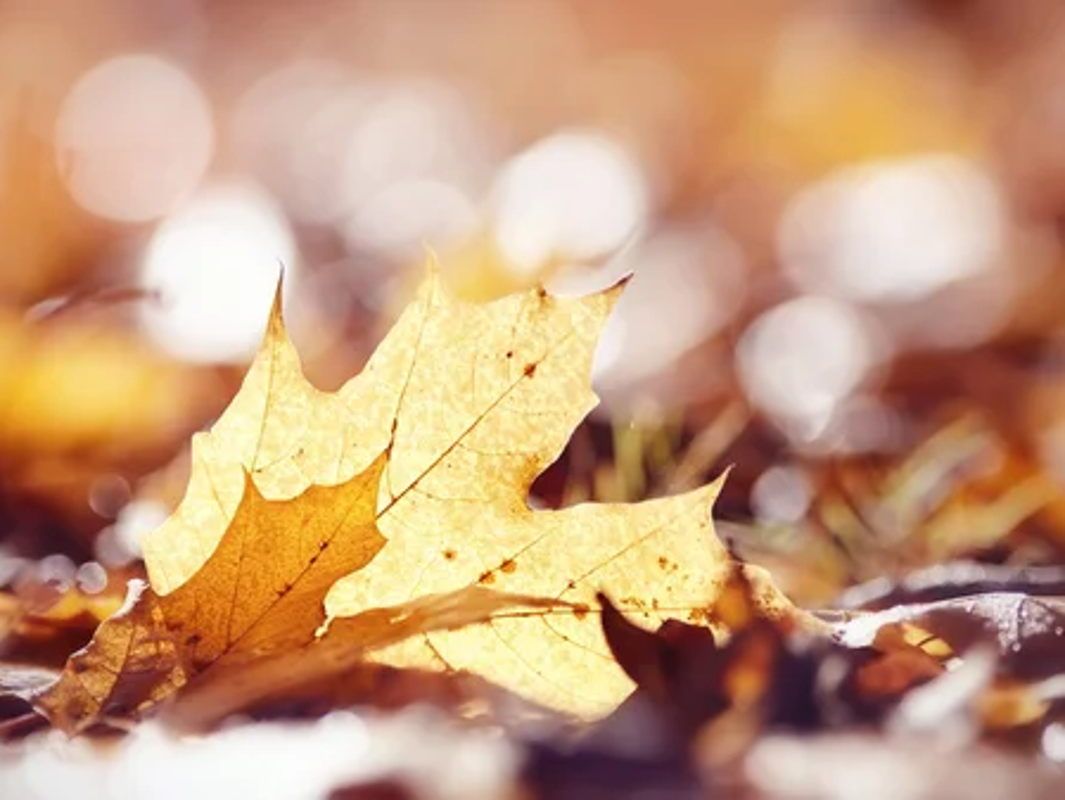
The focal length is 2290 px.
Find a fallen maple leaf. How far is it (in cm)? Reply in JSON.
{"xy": [461, 490], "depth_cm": 42.9}
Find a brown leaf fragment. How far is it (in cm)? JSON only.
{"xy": [1056, 632], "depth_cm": 41.4}
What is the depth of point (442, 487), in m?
0.430
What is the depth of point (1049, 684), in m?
0.402
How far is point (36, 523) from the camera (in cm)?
58.8
